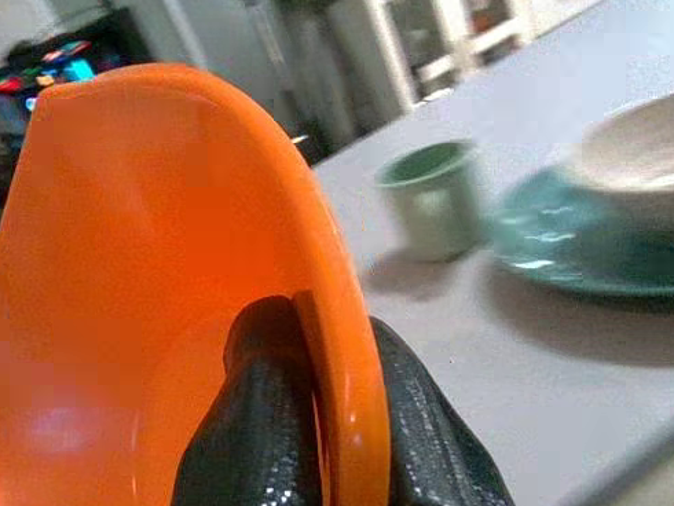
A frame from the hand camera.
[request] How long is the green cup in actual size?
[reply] 10cm
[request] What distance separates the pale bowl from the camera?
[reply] 37cm
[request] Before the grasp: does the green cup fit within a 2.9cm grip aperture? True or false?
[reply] false
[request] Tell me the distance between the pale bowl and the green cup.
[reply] 15cm
